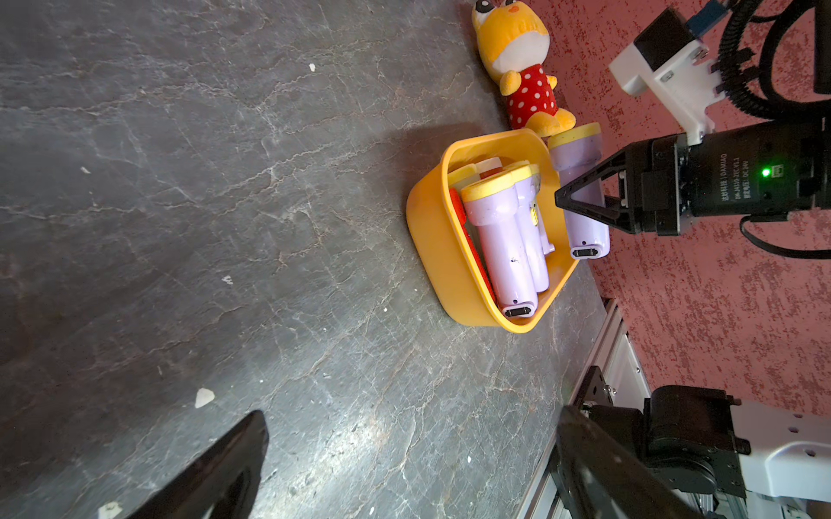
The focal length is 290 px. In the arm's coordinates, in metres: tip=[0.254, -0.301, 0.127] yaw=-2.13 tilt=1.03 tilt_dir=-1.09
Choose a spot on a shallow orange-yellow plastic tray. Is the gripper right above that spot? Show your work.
Shallow orange-yellow plastic tray: at (431, 243)
Where the gripper would land: (291, 400)
Offset right in the image ≈ 0.090 m
Offset up in the image ≈ 0.112 m
Image right, in the arm's axes = (cos(yaw), sin(yaw)) = (cos(-2.13), sin(-2.13)) = (-0.531, -0.848)
Image up, in the arm's axes = (-sin(yaw), cos(yaw)) = (0.848, -0.531)
Move = offset right × image right + offset up × image up = 0.090 × (-0.531, -0.848) + 0.112 × (0.848, -0.531) = (0.047, -0.136) m
Goal = tip + move = (0.254, -0.301) + (0.047, -0.136) = (0.301, -0.437) m
Length of the move = √(0.047² + (-0.136)²) = 0.144 m
Lined up (within 0.02 m)? 0.144 ≥ 0.02, so no
